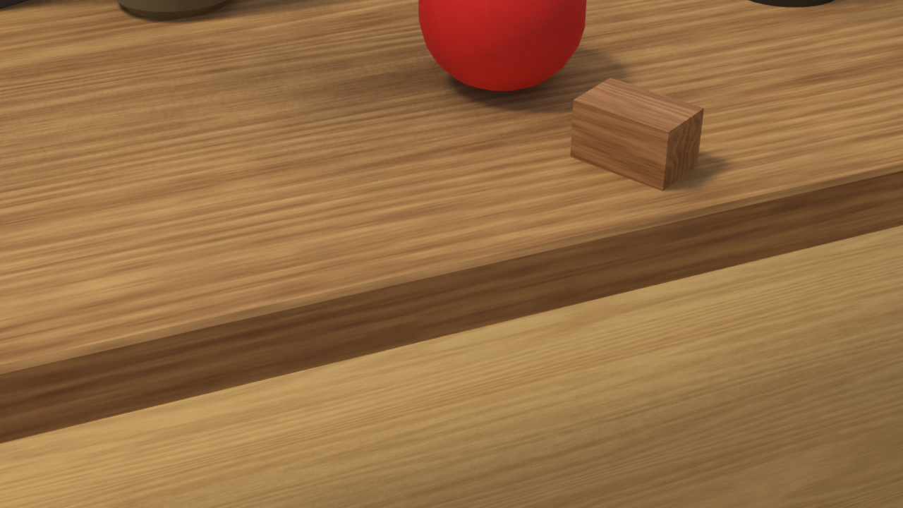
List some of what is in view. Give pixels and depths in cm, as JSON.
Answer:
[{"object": "block", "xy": [636, 133], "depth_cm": 47.5}]

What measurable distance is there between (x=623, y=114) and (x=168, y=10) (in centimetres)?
24.8

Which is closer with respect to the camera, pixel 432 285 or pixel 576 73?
pixel 432 285

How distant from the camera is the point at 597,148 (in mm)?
490

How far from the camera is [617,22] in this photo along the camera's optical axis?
613 mm

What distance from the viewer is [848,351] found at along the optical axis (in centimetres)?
164.5

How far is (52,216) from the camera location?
46.4 centimetres

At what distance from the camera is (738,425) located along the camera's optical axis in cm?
152.2

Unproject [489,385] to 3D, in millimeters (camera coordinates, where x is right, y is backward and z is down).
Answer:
(47, -1587, 164)

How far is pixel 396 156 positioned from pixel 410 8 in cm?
15.2

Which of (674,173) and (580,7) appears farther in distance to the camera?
(580,7)

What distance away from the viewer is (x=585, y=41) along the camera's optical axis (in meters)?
0.59

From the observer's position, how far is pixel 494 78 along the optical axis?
526mm

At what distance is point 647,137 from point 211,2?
25.0cm

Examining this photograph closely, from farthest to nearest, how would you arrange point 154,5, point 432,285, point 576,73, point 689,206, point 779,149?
point 154,5 > point 576,73 > point 779,149 > point 689,206 > point 432,285

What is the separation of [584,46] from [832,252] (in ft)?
4.41

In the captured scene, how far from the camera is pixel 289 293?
42.3cm

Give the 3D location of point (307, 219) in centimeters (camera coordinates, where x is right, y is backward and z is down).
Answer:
(-5.2, -46.2, -1.2)
